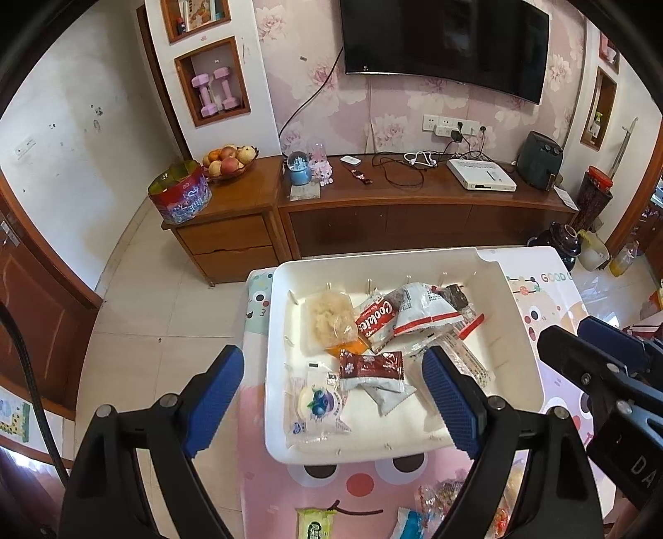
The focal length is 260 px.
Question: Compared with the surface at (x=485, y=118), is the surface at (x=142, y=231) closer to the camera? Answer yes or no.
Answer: No

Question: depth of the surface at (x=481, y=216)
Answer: About 104.5 centimeters from the camera.

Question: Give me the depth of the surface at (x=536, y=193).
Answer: I'd estimate 98.0 centimeters.

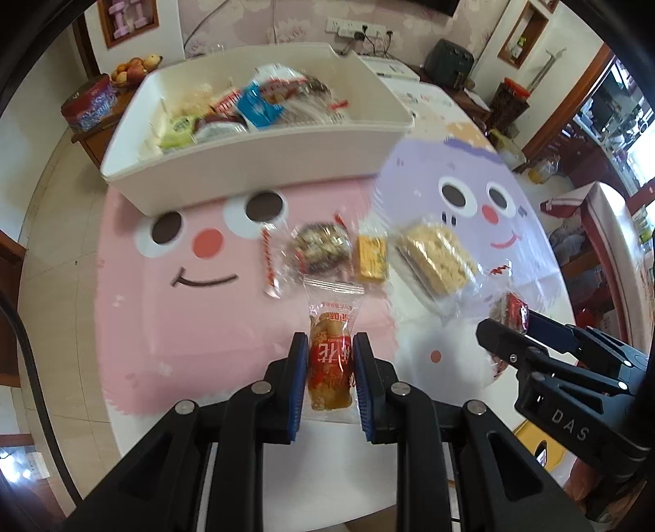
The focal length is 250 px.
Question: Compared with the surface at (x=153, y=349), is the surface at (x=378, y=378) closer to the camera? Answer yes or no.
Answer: Yes

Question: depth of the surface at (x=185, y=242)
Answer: About 22.2 centimeters from the camera.

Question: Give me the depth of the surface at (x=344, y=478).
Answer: I'd estimate 17.1 centimeters.

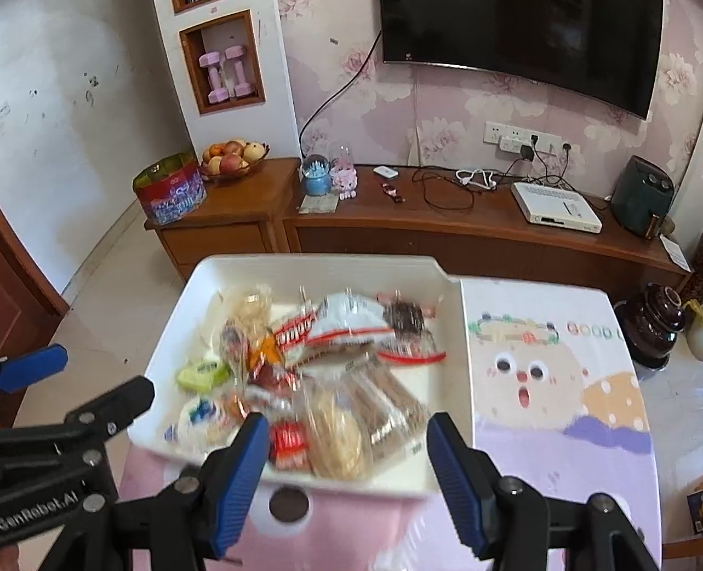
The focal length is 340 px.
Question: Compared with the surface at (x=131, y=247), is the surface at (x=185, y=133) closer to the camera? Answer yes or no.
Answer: No

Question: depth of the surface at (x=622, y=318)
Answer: About 101.6 centimeters from the camera.

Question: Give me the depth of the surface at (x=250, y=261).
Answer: I'd estimate 39.0 centimeters.

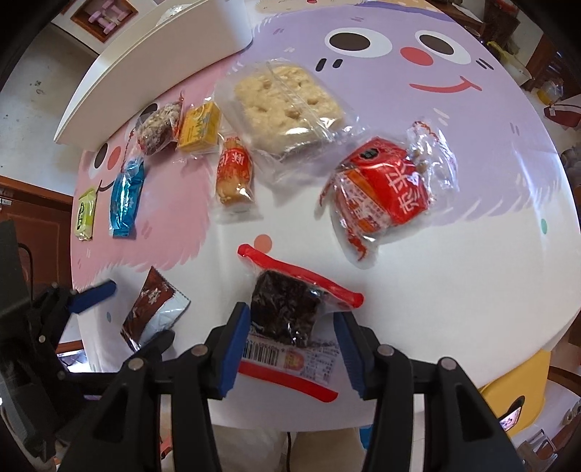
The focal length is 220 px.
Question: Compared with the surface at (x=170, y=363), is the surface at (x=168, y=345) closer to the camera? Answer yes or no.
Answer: No

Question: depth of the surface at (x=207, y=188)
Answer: About 15.1 centimeters from the camera.

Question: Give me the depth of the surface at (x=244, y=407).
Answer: I'd estimate 13.2 centimeters.

